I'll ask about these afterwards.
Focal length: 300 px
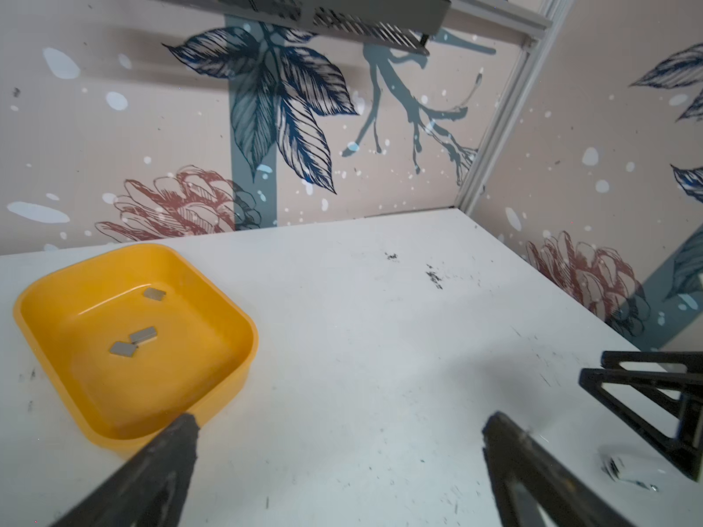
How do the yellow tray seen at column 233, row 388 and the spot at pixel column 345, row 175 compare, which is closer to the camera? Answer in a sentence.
In the comparison between the yellow tray seen at column 233, row 388 and the spot at pixel column 345, row 175, the closer to the camera is the yellow tray seen at column 233, row 388.

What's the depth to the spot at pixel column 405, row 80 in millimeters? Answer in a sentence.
Relative to the camera, the spot at pixel column 405, row 80 sits at a depth of 598 millimeters.

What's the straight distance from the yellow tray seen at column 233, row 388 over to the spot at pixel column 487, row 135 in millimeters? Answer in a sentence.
From the yellow tray seen at column 233, row 388 to the spot at pixel column 487, row 135 it is 805 millimeters.

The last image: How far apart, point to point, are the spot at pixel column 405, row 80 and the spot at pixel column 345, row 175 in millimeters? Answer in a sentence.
The estimated distance from the spot at pixel column 345, row 175 to the spot at pixel column 405, row 80 is 214 millimeters.

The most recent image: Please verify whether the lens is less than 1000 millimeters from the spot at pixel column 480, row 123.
Yes

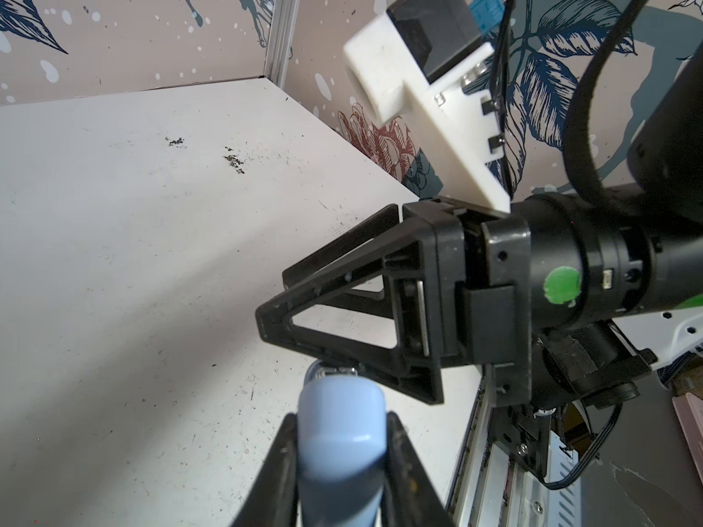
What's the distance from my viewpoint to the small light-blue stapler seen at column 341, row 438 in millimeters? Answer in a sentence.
From the lens, the small light-blue stapler seen at column 341, row 438 is about 71 millimeters away.

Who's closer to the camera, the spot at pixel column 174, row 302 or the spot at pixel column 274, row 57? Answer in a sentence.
Of the two, the spot at pixel column 174, row 302 and the spot at pixel column 274, row 57, the one nearest the camera is the spot at pixel column 174, row 302.

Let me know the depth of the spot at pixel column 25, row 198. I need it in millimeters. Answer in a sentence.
The range from the camera to the spot at pixel column 25, row 198 is 314 millimeters.

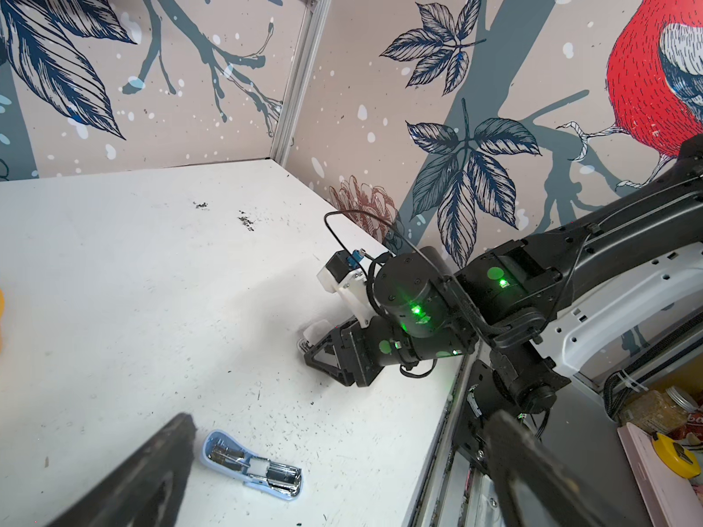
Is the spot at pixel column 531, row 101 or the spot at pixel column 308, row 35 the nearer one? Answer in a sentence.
Between the spot at pixel column 531, row 101 and the spot at pixel column 308, row 35, the one that comes first in depth is the spot at pixel column 531, row 101.

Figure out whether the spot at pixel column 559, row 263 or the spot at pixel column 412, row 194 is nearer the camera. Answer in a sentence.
Between the spot at pixel column 412, row 194 and the spot at pixel column 559, row 263, the one closer to the camera is the spot at pixel column 559, row 263.

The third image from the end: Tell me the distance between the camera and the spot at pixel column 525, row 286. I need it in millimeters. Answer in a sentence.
The spot at pixel column 525, row 286 appears at a camera distance of 644 millimeters.

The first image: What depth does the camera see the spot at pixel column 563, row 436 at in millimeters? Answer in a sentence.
Looking through the camera, the spot at pixel column 563, row 436 is about 400 millimeters away.

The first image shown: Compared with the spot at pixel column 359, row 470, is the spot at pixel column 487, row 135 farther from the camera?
Yes

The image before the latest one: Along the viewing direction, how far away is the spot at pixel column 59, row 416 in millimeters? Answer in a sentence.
Looking through the camera, the spot at pixel column 59, row 416 is about 225 millimeters away.

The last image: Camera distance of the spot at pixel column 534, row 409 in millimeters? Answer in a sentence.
Measured from the camera, the spot at pixel column 534, row 409 is 407 millimeters away.

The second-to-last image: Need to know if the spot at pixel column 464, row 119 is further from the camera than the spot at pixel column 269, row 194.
No

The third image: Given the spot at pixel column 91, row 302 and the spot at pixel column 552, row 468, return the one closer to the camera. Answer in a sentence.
Depth-wise, of the spot at pixel column 91, row 302 and the spot at pixel column 552, row 468, the nearer is the spot at pixel column 552, row 468.

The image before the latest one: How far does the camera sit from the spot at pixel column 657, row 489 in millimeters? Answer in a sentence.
The distance from the camera to the spot at pixel column 657, row 489 is 410 millimeters.

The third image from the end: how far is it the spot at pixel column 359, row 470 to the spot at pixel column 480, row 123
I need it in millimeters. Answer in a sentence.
From the spot at pixel column 359, row 470 to the spot at pixel column 480, row 123 it is 765 millimeters.

